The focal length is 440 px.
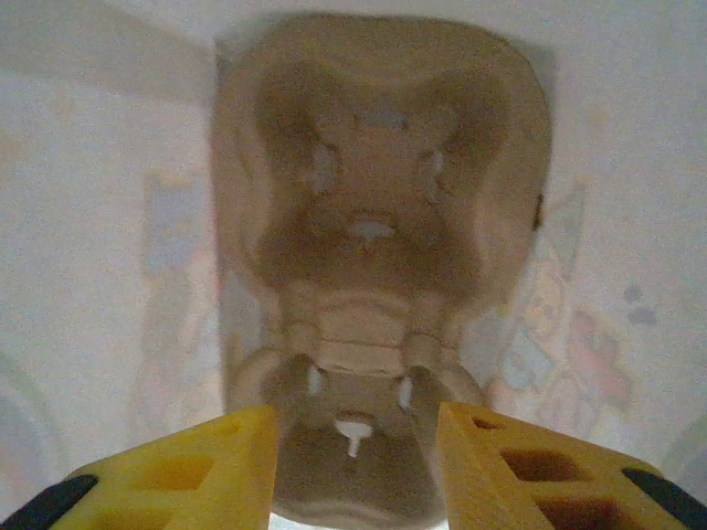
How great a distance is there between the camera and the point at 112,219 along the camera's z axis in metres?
0.202

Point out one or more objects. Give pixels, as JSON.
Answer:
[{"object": "pulp cup tray", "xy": [376, 243]}]

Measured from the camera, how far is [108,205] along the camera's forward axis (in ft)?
0.657
